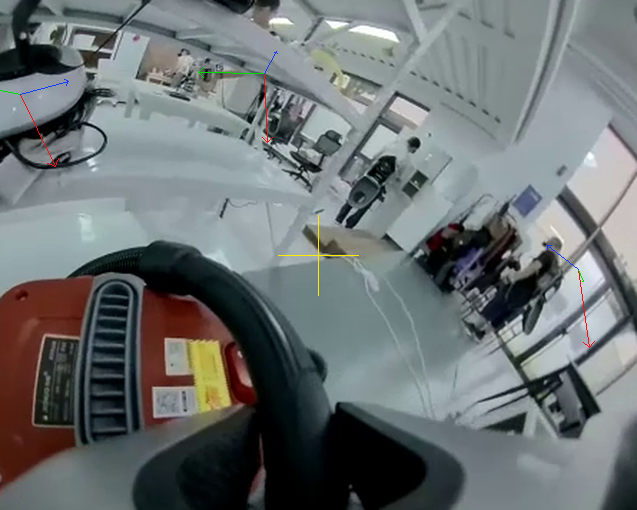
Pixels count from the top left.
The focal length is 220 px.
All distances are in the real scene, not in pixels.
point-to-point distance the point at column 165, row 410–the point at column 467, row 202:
4.03 m
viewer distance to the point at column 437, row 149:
3.20 m
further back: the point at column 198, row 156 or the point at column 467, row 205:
the point at column 467, row 205
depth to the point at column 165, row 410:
0.09 m
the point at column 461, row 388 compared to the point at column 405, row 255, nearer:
the point at column 461, row 388
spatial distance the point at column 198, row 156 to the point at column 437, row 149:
3.69 m
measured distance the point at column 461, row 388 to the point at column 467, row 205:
2.89 m
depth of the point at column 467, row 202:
3.15 m
